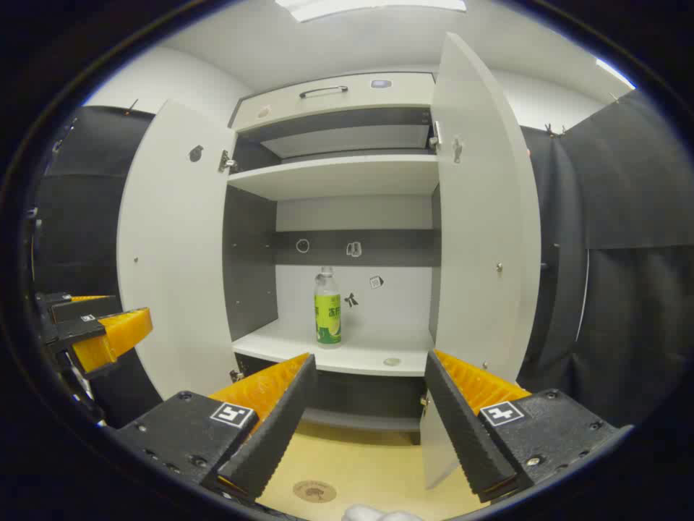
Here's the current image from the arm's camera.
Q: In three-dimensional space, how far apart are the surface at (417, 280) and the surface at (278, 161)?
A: about 612 millimetres
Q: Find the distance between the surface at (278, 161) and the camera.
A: about 685 millimetres
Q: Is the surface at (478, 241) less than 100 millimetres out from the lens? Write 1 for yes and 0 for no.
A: 0
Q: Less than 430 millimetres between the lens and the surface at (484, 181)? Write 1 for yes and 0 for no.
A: 1
